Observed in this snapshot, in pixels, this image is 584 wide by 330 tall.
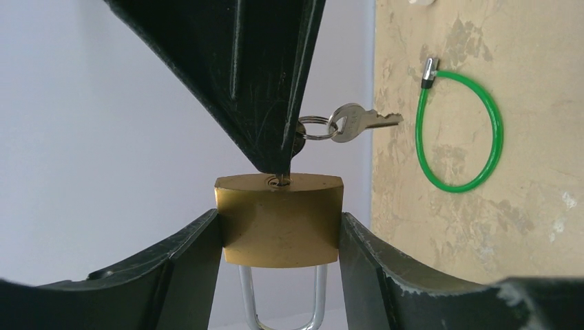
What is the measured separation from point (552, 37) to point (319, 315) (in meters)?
0.46

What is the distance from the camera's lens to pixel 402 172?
676mm

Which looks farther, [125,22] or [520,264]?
[520,264]

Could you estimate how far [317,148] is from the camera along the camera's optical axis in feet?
2.59

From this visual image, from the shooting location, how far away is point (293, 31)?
9.6 cm

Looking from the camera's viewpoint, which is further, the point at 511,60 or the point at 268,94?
the point at 511,60

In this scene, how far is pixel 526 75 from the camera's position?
41.5 centimetres

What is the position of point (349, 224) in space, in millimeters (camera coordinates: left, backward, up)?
(-21, -119, -23)

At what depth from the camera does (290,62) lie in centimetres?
10.0

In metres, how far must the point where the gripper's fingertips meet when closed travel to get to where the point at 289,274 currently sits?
0.70

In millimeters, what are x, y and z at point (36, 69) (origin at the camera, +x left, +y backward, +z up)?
(509, -573, 192)

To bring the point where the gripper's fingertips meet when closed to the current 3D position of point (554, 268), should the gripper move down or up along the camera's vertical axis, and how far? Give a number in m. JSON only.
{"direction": "down", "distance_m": 0.109}

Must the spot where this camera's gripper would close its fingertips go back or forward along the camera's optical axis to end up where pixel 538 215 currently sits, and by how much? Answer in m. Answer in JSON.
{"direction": "forward", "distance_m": 0.255}

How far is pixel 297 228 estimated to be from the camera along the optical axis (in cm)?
13.0

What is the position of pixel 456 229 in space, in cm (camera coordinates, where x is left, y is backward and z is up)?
(-29.1, -53.5, -11.4)

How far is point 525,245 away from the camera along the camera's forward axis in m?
0.42

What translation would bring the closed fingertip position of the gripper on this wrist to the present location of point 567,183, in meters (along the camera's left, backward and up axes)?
(-0.351, -0.223, 0.004)

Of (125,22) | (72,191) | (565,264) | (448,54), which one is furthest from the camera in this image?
(72,191)

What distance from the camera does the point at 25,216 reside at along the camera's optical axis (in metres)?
0.60

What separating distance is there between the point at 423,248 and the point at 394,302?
61.9 centimetres

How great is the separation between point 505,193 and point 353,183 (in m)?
0.41

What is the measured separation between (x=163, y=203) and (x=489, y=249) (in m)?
0.65

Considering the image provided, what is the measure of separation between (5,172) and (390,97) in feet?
2.73

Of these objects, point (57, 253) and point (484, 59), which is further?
point (57, 253)

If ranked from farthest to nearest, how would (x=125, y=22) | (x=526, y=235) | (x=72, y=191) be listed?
(x=72, y=191), (x=526, y=235), (x=125, y=22)

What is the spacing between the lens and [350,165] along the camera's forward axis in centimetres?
82.1
